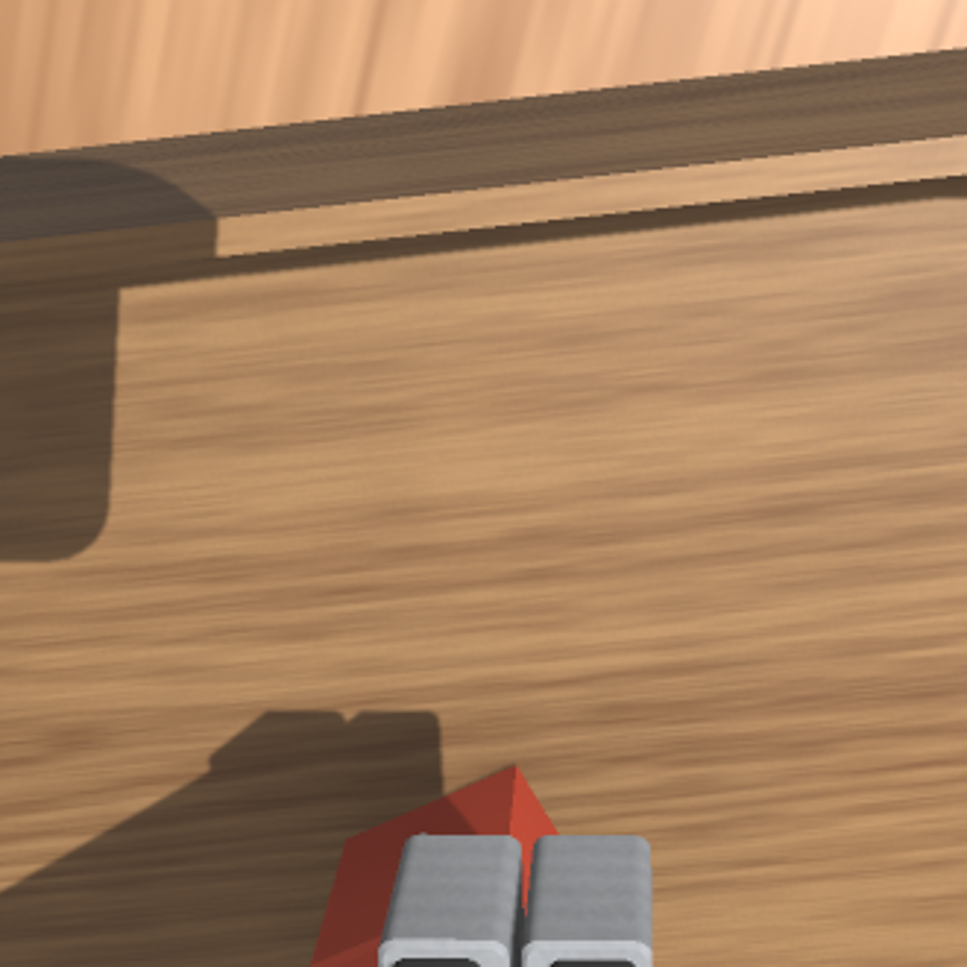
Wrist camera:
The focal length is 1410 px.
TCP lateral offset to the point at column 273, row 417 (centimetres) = left by 4
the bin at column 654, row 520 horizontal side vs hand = right
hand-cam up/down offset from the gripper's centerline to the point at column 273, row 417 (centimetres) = up by 3
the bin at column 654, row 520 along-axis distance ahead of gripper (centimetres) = 6
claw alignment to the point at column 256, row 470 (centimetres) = left by 4 and up by 2
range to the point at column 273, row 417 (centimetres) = 18
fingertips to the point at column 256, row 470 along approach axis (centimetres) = 6
